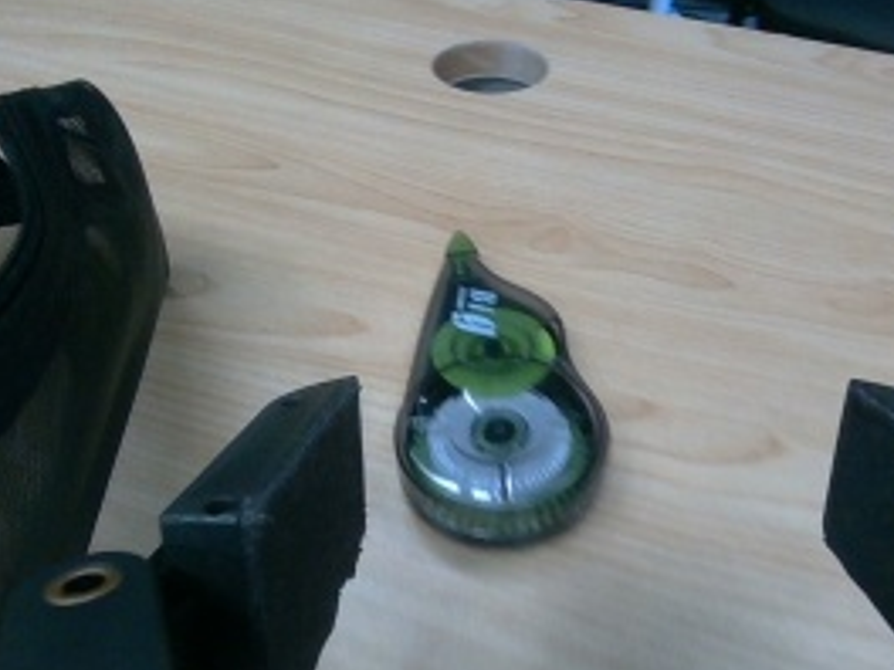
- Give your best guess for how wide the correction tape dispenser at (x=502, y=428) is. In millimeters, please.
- The estimated width of the correction tape dispenser at (x=502, y=428) is 51 mm.
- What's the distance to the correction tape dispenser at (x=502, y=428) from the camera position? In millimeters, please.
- The z-distance from the camera to the correction tape dispenser at (x=502, y=428) is 168 mm.
